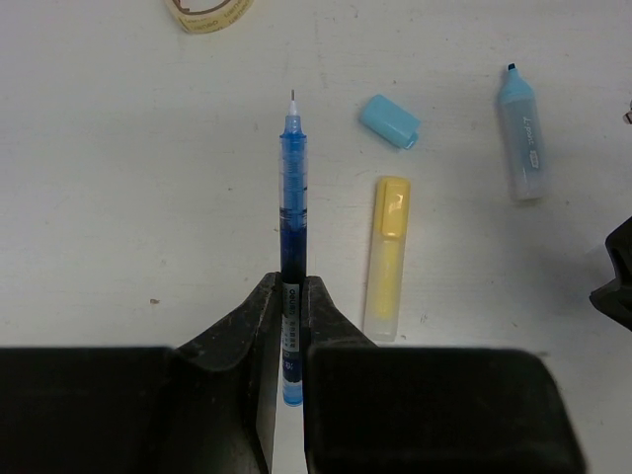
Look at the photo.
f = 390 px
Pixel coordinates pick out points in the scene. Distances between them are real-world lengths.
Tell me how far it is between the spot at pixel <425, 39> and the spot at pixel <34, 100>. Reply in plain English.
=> ~31.4 centimetres
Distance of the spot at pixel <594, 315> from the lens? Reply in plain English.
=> I'd say 27.8 centimetres.
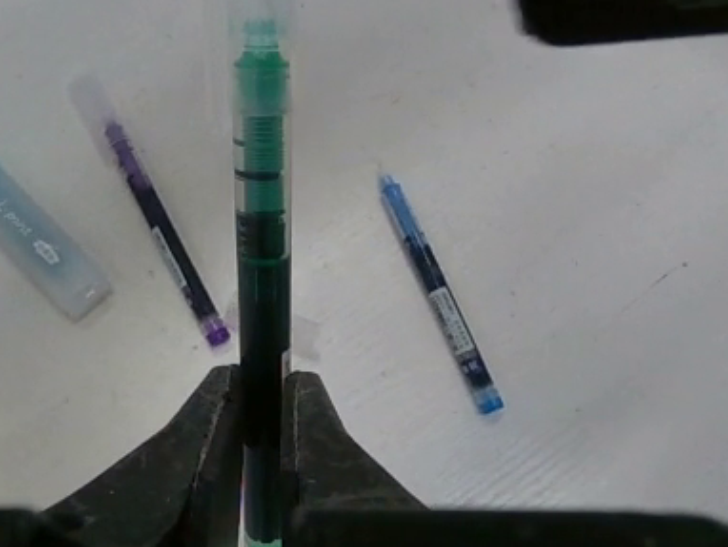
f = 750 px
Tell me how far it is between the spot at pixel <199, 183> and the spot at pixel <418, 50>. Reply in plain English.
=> ~12.8 centimetres
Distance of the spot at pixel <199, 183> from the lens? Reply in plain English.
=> I'd say 33.7 centimetres.
